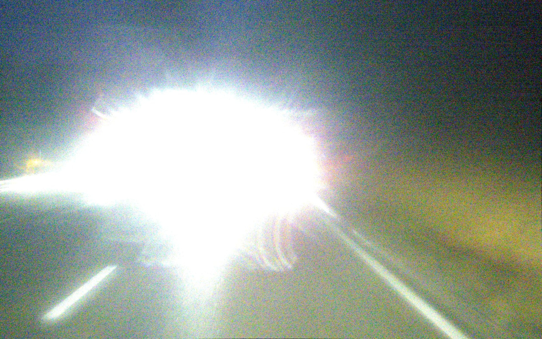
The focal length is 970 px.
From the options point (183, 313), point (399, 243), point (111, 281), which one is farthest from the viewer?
point (399, 243)

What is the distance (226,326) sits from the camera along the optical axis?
8.57m

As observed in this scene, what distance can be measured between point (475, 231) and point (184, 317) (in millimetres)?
7940

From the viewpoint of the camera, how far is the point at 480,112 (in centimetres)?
2889

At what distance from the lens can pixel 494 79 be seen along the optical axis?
90.9ft

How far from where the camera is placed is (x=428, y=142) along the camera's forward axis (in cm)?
3482

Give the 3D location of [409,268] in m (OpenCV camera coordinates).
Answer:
(1.84, 1.33, 12.69)

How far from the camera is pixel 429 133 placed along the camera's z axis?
1468 inches

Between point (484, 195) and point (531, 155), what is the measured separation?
71.1 inches

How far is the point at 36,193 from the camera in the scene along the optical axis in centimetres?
2957

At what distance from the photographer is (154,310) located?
912 cm

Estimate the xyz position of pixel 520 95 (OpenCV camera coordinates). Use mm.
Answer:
(6853, -1917, 26349)

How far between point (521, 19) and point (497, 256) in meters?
14.8

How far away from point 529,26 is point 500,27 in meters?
1.53

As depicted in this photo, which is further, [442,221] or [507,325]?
[442,221]

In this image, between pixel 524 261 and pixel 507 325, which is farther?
pixel 524 261

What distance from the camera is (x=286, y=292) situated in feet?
34.6

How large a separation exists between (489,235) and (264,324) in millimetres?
6845

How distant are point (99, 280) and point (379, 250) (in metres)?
5.22

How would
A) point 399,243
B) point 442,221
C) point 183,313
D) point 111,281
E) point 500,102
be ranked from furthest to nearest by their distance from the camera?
point 500,102 > point 442,221 > point 399,243 > point 111,281 > point 183,313

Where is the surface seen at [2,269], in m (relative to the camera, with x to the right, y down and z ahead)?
(-3.33, 1.28, 12.09)

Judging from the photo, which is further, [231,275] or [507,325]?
[231,275]

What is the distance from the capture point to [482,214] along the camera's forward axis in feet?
53.1
